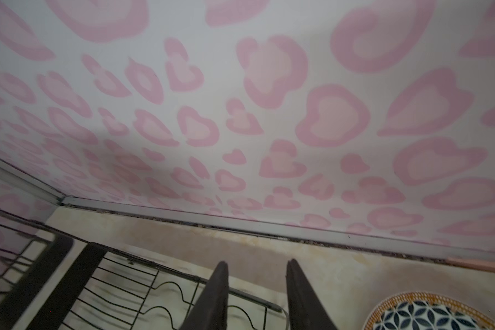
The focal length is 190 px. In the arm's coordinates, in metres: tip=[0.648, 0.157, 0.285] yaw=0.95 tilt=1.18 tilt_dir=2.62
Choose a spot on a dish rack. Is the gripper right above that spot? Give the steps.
Dish rack: pixel (114, 290)
Where the gripper would land: (291, 314)
Gap right in the picture ≈ -0.347 m
Gap up in the picture ≈ 0.035 m
Picture right, in the arm's axes = (cos(yaw), sin(yaw)) = (cos(0.95), sin(0.95)) = (0.582, 0.813)
Picture up, in the arm's axes = (-sin(yaw), cos(yaw)) = (-0.813, 0.582)
Move = gap right · picture right + gap up · picture up = -0.347 · (0.582, 0.813) + 0.035 · (-0.813, 0.582) = (-0.230, -0.262) m
Goal = tip + move = (0.648, 0.157) + (-0.230, -0.262) = (0.418, -0.105) m
Length of the move = √((-0.230)² + (-0.262)²) = 0.349 m
Lined up (within 0.02 m)? 0.349 ≥ 0.02, so no
